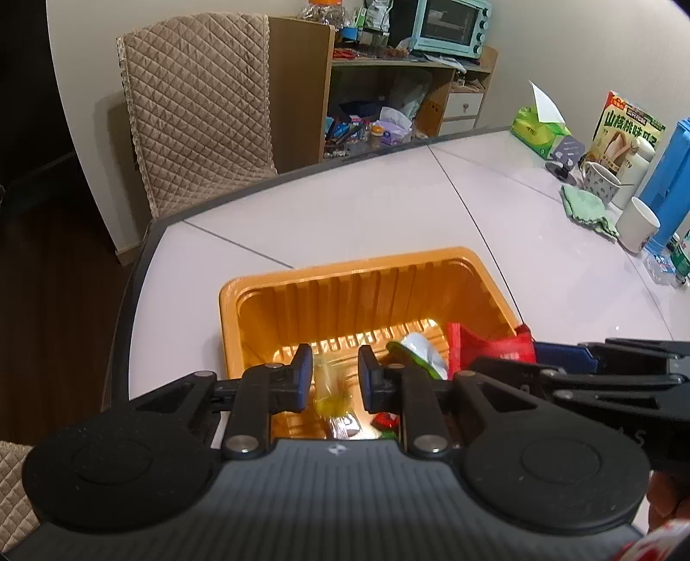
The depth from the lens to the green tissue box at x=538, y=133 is 61.0 centimetres.
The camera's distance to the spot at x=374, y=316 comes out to 27.4 centimetres.
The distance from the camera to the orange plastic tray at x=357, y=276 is 24.2 centimetres.
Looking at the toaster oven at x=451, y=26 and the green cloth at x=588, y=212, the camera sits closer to the green cloth.
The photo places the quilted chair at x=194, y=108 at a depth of 76.8 centimetres.
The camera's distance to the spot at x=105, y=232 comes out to 130.0 centimetres.
